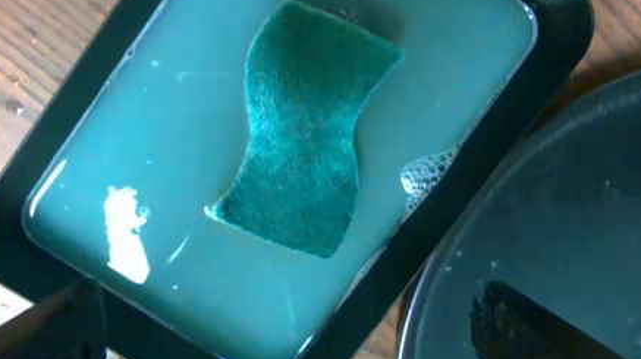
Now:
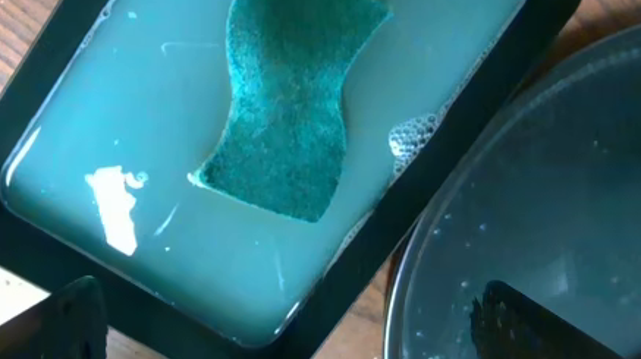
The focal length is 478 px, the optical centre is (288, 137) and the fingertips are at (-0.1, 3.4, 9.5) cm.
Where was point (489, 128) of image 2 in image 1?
[500, 167]
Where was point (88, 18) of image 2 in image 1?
[115, 57]
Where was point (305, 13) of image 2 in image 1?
[321, 56]
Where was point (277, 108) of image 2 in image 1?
[293, 146]
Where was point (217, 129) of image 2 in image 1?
[235, 165]
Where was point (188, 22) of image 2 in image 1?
[209, 62]
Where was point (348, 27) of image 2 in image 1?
[362, 68]
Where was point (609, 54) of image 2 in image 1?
[619, 96]
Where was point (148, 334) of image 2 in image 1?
out of view
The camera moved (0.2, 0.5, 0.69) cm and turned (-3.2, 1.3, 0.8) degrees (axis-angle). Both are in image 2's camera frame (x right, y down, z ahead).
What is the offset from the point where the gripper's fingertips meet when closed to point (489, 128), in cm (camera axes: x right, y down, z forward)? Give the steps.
In image 1: (500, 167)
Lens distortion: small
With the camera's turn undone = (500, 167) rotated by (3.2, -1.3, -0.8) degrees = (487, 137)
Shift in y = 137 - 128 = 9 px, too small to triangulate
Estimated depth ≈ 24.8 cm
Right of the camera = (x - centre x) · depth / focal length = (489 - 288) · 24.8 / 478 = 10.4 cm
Down from the camera = (y - centre y) · depth / focal length = (128 - 137) · 24.8 / 478 = -0.5 cm
Offset = (right, down, depth) - fingertips = (10.4, -0.5, 24.8) - (-0.1, 3.4, 9.5) = (10.5, -3.9, 15.3) cm
Between the fingers? no
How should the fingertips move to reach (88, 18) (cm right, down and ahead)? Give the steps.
In image 1: (115, 57)
Lens distortion: small, but the point shifts too little to triangulate reliably
Estimated depth ≈ 21.8 cm
Right of the camera = (x - centre x) · depth / focal length = (88 - 288) · 21.8 / 478 = -9.1 cm
Down from the camera = (y - centre y) · depth / focal length = (18 - 137) · 21.8 / 478 = -5.4 cm
Offset = (right, down, depth) - fingertips = (-9.1, -5.4, 21.8) - (-0.1, 3.4, 9.5) = (-9.0, -8.8, 12.3) cm
Between the fingers? no
